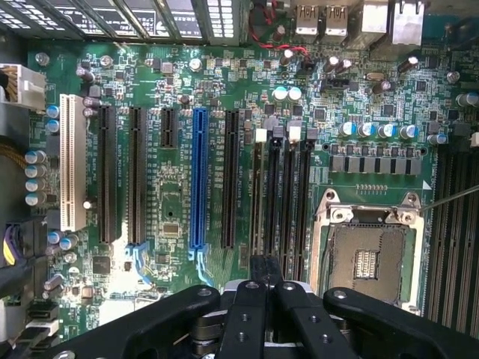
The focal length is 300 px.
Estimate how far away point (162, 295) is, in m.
0.20
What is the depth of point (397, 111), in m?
0.19
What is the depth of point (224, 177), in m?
0.19
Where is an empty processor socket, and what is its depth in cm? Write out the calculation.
Position in the image: (367, 258)
Endpoints: (311, 247), (421, 253)
Size in pixels = √((421 - 311)² + (253 - 247)²) = 110 px
Physical size ≈ 7.7 cm
Depth = focal length · physical size / size in pixels = 300 · 7.7 / 110 = 21.0 cm
